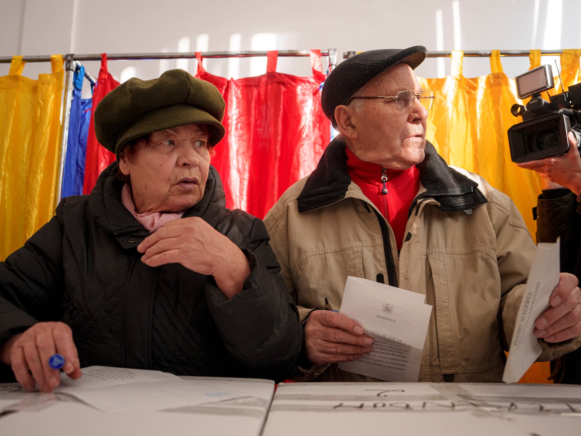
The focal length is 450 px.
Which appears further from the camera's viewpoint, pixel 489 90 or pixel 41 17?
pixel 41 17

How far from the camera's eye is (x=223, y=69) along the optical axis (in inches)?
139

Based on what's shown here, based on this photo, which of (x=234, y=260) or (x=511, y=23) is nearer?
(x=234, y=260)

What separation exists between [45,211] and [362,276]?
72.6 inches

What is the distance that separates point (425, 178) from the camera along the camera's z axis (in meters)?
1.43

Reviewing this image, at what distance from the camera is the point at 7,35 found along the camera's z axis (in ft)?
12.0

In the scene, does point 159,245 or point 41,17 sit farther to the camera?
point 41,17

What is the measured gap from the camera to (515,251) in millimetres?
1343

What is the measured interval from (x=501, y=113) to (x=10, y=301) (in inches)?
90.1

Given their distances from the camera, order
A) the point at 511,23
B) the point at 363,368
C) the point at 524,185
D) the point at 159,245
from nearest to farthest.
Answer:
the point at 159,245
the point at 363,368
the point at 524,185
the point at 511,23

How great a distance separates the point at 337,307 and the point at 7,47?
3714 mm

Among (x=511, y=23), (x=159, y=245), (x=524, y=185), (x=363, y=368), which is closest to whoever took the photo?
(x=159, y=245)

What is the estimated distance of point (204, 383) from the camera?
873 mm

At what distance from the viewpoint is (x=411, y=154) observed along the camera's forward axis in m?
1.45

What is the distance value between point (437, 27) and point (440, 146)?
162 centimetres

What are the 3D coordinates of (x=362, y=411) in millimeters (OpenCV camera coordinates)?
(103, 279, 654)

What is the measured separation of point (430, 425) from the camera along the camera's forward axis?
1.97 feet

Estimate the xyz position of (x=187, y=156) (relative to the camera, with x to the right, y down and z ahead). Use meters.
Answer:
(-0.30, -0.18, 1.30)

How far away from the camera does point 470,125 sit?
2.36m

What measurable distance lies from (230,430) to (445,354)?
0.89 meters

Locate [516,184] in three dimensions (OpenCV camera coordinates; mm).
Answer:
(1128, -165, 2275)

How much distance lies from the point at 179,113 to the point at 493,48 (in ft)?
9.95

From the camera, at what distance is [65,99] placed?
2.47 meters
